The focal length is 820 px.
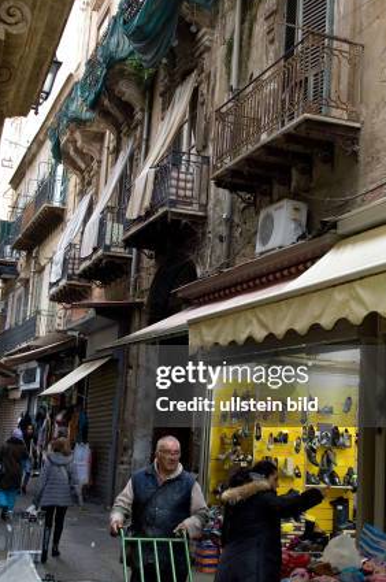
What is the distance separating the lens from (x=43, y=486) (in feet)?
37.3

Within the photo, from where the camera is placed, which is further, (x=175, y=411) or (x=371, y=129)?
(x=175, y=411)

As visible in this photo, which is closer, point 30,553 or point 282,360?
point 30,553

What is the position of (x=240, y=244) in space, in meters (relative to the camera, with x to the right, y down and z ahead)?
(0.74, -0.73, 12.84)

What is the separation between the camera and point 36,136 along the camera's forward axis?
1370 inches

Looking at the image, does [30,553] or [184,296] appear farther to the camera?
[184,296]

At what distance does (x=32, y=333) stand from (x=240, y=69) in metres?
18.7

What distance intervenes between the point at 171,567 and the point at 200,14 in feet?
39.1

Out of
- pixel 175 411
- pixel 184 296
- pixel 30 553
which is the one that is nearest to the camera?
pixel 30 553

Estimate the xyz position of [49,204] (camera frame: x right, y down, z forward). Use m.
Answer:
(-5.06, -3.05, 28.83)

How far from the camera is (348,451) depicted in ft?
29.3

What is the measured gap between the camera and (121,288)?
1913 centimetres

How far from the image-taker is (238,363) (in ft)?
36.5

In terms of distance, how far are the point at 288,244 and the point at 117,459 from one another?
8.47 m

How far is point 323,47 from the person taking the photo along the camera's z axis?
9.88m

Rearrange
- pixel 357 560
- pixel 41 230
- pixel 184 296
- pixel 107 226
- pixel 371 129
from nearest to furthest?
1. pixel 357 560
2. pixel 371 129
3. pixel 184 296
4. pixel 107 226
5. pixel 41 230

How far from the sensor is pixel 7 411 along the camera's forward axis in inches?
1438

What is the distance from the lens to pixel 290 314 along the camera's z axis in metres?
6.14

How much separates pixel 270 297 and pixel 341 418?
314cm

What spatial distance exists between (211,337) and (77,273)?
42.9ft

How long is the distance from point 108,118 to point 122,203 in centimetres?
304

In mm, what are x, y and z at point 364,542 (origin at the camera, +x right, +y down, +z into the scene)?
(1470, 2151, 7092)

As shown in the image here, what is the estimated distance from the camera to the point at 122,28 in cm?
1609
